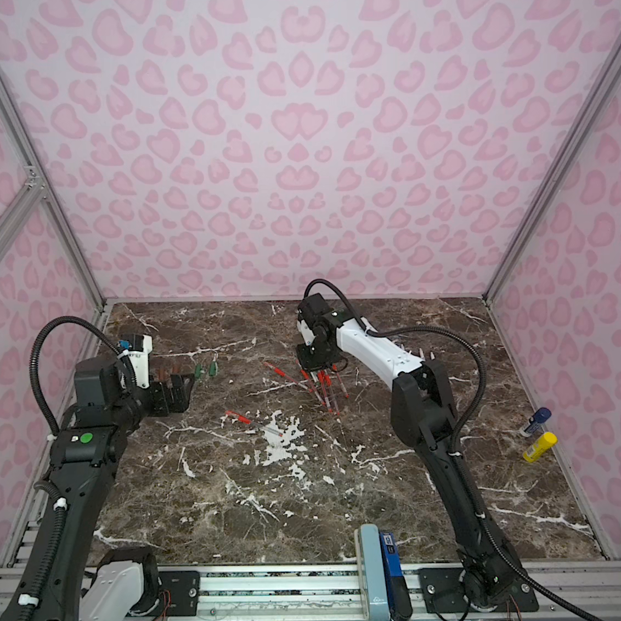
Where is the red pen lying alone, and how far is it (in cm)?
(230, 412), 99.0 cm
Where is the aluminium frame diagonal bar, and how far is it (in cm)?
(19, 213), 85.4 cm
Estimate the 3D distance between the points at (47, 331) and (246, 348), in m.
0.61
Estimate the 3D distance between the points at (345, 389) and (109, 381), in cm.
60.5
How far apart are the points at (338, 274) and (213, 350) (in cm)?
43.0
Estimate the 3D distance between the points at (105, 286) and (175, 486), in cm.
66.6
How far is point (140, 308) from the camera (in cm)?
122.0
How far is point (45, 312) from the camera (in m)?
1.02
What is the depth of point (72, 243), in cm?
107.9
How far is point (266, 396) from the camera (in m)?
1.02
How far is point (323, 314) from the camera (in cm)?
88.4
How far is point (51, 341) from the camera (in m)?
1.05
